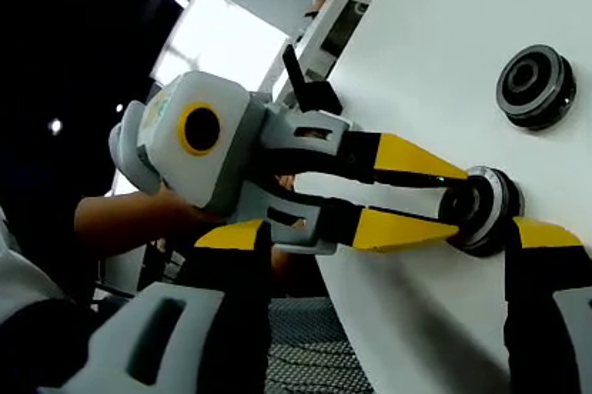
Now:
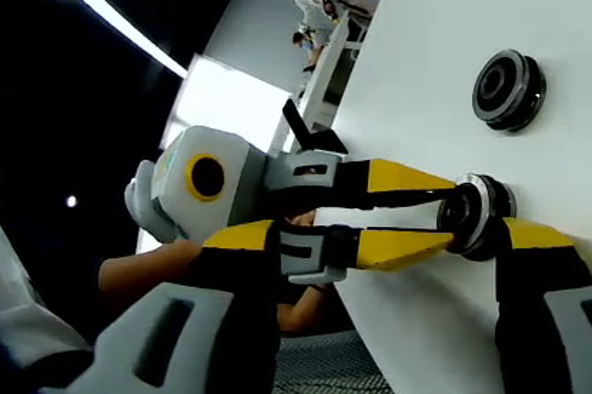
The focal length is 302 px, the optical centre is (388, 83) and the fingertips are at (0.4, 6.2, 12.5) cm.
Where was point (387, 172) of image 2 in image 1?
[397, 149]
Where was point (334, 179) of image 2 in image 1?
[339, 147]
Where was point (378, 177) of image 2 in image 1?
[387, 154]
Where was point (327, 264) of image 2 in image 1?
[320, 238]
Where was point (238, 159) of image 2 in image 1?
[236, 111]
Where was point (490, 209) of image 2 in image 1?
[502, 208]
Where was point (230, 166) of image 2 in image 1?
[227, 119]
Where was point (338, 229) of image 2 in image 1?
[337, 202]
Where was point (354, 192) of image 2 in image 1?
[359, 165]
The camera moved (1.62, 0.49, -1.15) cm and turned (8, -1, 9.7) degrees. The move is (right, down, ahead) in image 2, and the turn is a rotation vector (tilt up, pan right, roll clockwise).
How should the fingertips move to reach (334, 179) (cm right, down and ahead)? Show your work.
Same point in image 1: (339, 147)
Lens distortion: too large to triangulate
Depth by eye: about 16.3 cm
Right of the camera: about -3.0 cm
Down from the camera: about 5.4 cm
From the fingertips = (right, down, depth) - fingertips = (-3.0, 5.4, 16.3) - (0.4, 6.2, 12.5) = (-3.4, -0.8, 3.8) cm
Between the fingers? no
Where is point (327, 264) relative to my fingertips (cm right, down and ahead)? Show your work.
Same point in image 1: (320, 238)
Lens distortion: too large to triangulate
Depth by eye: about 13.2 cm
Right of the camera: about -3.1 cm
Down from the camera: about 9.3 cm
From the fingertips = (right, down, depth) - fingertips = (-3.1, 9.3, 13.2) - (0.4, 6.2, 12.5) = (-3.5, 3.1, 0.7) cm
Between the fingers? no
